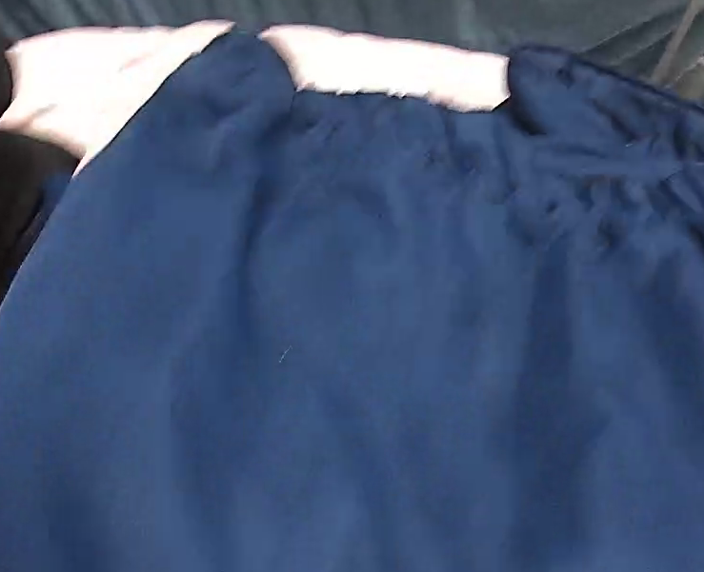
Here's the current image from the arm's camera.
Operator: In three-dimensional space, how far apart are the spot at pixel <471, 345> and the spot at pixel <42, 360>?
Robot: Best guess: 11.6 centimetres.
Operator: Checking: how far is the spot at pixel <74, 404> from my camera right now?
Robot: Its depth is about 13.0 centimetres.
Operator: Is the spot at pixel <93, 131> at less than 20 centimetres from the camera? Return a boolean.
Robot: False
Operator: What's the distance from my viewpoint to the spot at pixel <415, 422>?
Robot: It's 14.2 centimetres away.
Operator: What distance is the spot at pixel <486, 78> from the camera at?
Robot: 36.5 centimetres, roughly.
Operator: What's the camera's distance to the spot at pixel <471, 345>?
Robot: I'd estimate 16.0 centimetres.
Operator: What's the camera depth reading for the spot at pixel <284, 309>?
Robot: Roughly 16.4 centimetres from the viewpoint.
